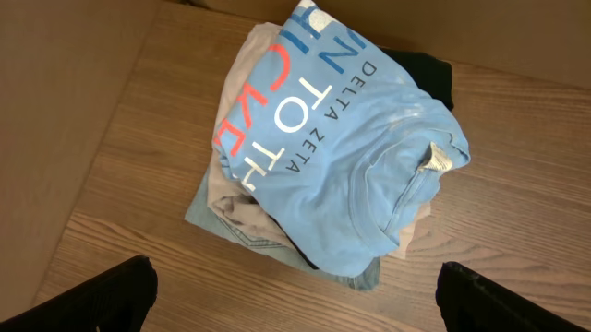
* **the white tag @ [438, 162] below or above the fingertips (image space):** above
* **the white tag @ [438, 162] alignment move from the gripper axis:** 13.5 centimetres right / 5.0 centimetres down
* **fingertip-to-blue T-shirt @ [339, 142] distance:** 23.3 centimetres
